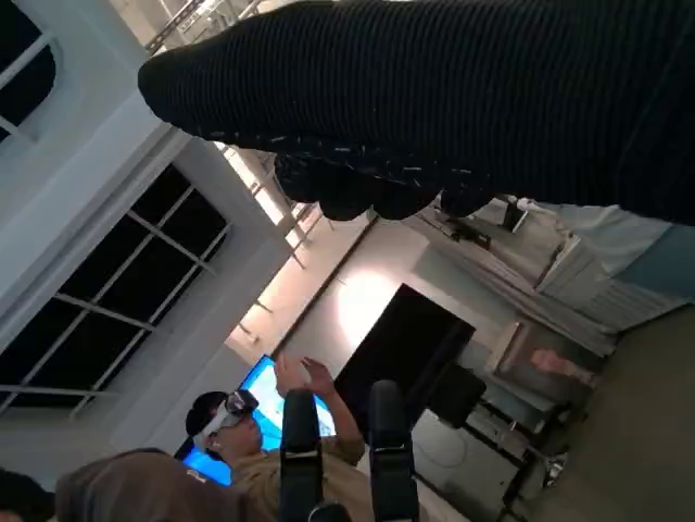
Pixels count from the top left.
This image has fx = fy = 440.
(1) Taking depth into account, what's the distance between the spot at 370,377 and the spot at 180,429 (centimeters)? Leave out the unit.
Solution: 165.9
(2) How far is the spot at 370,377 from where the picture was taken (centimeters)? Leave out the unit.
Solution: 402.3
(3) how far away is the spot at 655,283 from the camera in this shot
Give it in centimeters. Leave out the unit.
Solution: 99.7
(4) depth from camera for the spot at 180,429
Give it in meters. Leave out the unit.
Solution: 3.427
